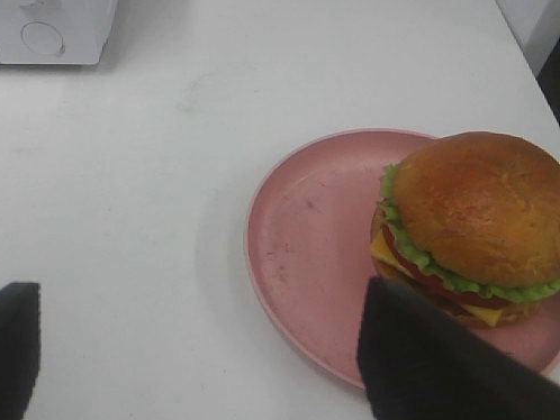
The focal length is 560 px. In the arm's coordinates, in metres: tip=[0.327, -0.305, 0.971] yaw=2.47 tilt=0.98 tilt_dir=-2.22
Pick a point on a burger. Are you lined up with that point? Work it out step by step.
Burger: at (472, 224)
Going straight down, the gripper lands: below the image
Offset right in the image ≈ 0.146 m
Offset up in the image ≈ 0.110 m
Image right, in the arm's axes = (cos(yaw), sin(yaw)) = (cos(2.47), sin(2.47)) = (-0.783, 0.622)
Image up, in the arm's axes = (-sin(yaw), cos(yaw)) = (-0.622, -0.783)
Move = offset right * image right + offset up * image up = 0.146 * (-0.783, 0.622) + 0.110 * (-0.622, -0.783) = (-0.183, 0.005) m
New position = tip + move = (0.327, -0.305) + (-0.183, 0.005) = (0.144, -0.300) m
Distance to move = sqrt((-0.183)^2 + 0.005^2) = 0.183 m
Lined up (within 0.02 m)? 0.183 >= 0.02, so no
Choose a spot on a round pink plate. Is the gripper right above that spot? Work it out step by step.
Round pink plate: at (313, 253)
Going straight down, the gripper lands: below the image
Offset right in the image ≈ 0.078 m
Offset up in the image ≈ 0.138 m
Image right, in the arm's axes = (cos(yaw), sin(yaw)) = (cos(2.47), sin(2.47)) = (-0.783, 0.622)
Image up, in the arm's axes = (-sin(yaw), cos(yaw)) = (-0.622, -0.783)
Move = offset right * image right + offset up * image up = 0.078 * (-0.783, 0.622) + 0.138 * (-0.622, -0.783) = (-0.147, -0.060) m
New position = tip + move = (0.327, -0.305) + (-0.147, -0.060) = (0.180, -0.365) m
Distance to move = sqrt((-0.147)^2 + (-0.060)^2) = 0.159 m
Lined up (within 0.02 m)? 0.159 >= 0.02, so no
